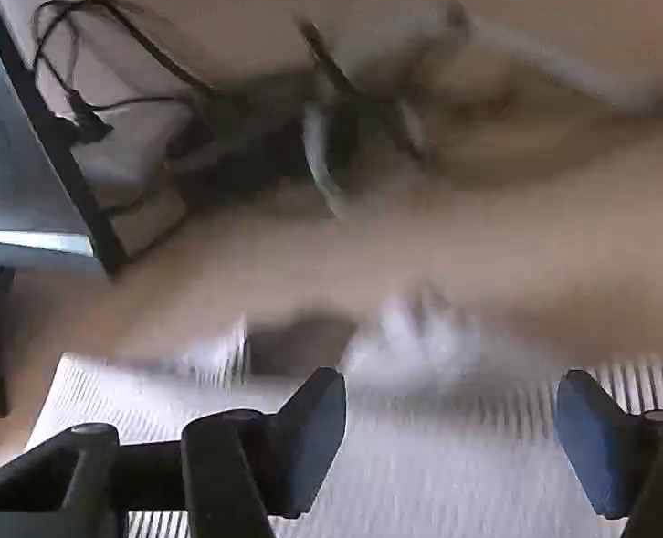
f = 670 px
the striped shirt located at (437, 484) depth from viewpoint (millimetres):
177
camera depth of the point at (354, 126) (millimetres):
294
farther of the point at (219, 232) and the point at (373, 248):
point at (219, 232)
distance from camera to the point at (247, 152) (millimetres):
312
the point at (551, 31) z-depth (millimetres):
281
